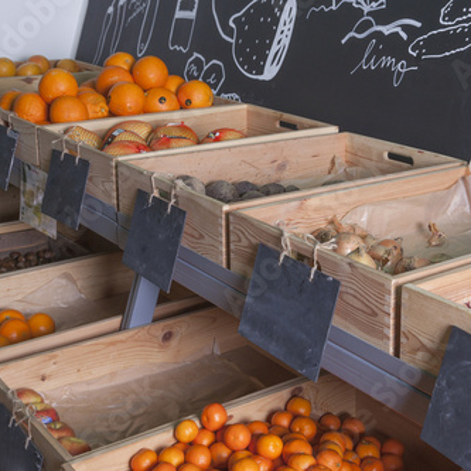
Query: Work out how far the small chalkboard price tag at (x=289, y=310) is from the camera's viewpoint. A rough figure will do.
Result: 1.4m
